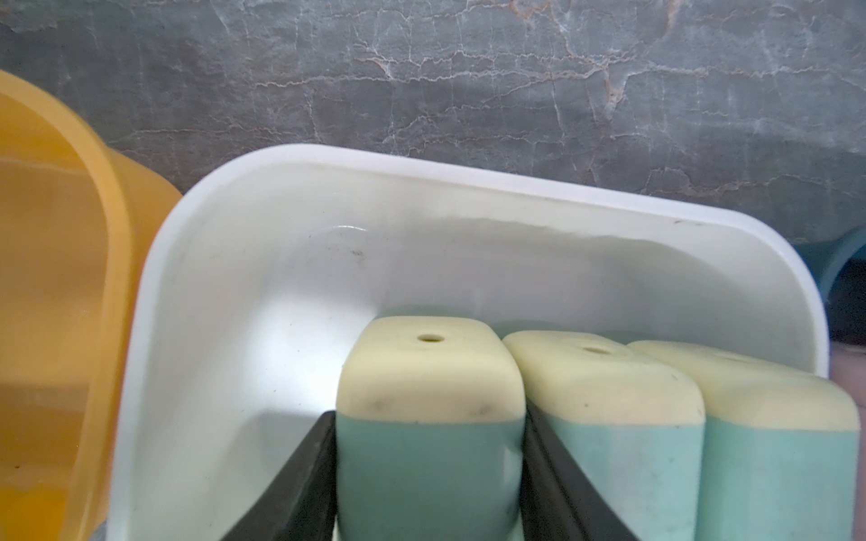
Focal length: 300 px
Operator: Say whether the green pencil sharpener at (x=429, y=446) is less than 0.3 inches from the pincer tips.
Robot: no
